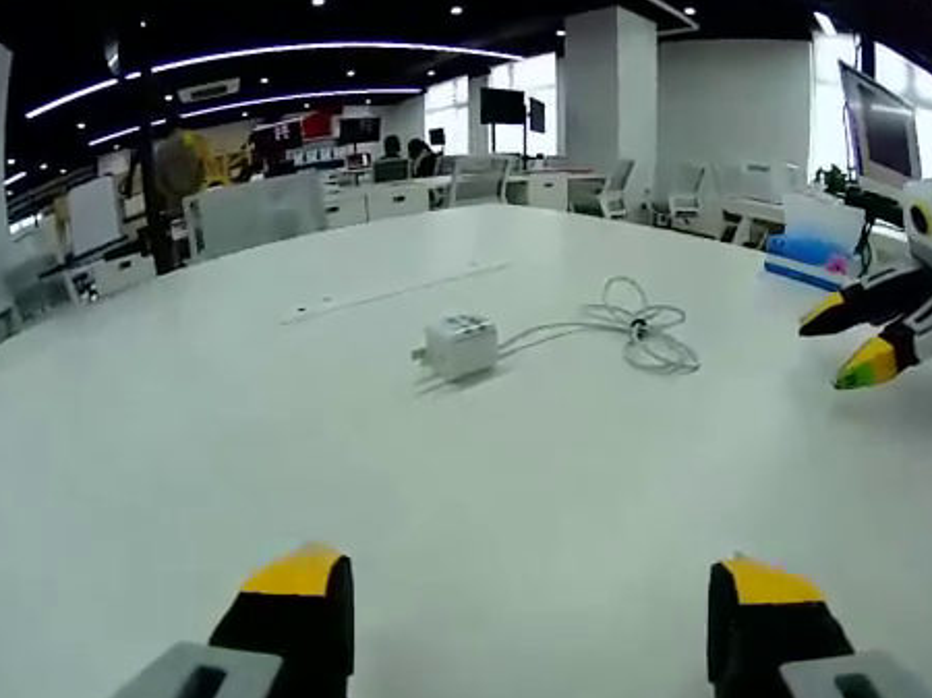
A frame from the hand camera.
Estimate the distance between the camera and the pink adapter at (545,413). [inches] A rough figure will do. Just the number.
no pink adapter in view
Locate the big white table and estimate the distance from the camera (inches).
(510,487), 8 inches
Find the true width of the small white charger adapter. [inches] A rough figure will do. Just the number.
2
